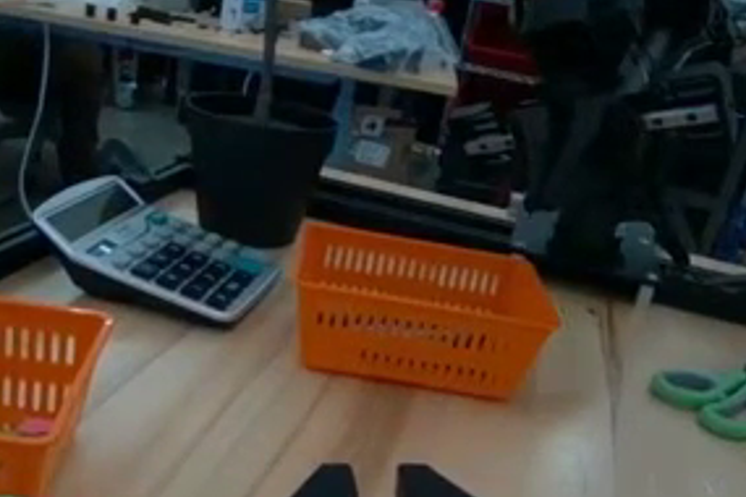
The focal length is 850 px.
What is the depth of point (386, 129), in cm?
285.4
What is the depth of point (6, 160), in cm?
294.0
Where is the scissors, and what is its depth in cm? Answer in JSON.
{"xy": [739, 414], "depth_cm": 53.5}
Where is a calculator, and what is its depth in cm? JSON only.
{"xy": [140, 257], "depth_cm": 55.3}
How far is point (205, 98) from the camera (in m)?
0.687
